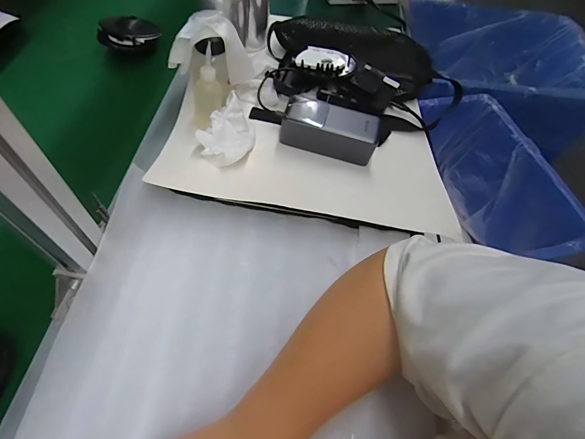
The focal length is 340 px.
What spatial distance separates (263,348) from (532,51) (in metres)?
1.260

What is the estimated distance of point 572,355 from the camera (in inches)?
6.60

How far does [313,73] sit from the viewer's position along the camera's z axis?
51.1 centimetres

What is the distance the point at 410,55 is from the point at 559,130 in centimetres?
61.3

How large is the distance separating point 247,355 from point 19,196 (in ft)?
0.747

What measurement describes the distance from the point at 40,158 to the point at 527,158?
0.877 meters

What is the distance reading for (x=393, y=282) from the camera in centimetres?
29.6

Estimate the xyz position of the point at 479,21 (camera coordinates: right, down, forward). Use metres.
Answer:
(0.577, -0.621, 1.073)

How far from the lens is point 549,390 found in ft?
0.555

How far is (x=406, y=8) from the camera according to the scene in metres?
1.099

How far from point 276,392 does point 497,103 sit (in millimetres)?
839

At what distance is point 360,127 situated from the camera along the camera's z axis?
0.452 metres

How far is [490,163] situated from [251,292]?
2.412 ft

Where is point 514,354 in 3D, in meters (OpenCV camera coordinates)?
(0.114, 0.070, 0.189)

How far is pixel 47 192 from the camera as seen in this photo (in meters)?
0.235

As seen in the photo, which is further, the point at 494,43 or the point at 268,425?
the point at 494,43

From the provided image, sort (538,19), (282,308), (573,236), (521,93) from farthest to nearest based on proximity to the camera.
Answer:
(538,19)
(521,93)
(573,236)
(282,308)

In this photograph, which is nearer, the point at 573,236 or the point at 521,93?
the point at 573,236

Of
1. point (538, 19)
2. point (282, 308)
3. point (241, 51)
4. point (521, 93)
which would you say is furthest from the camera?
point (538, 19)

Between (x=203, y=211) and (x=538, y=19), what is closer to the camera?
(x=203, y=211)

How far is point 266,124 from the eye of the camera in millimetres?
496

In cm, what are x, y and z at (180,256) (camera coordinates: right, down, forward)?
(-12.2, 3.8, 35.5)

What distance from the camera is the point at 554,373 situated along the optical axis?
6.71 inches
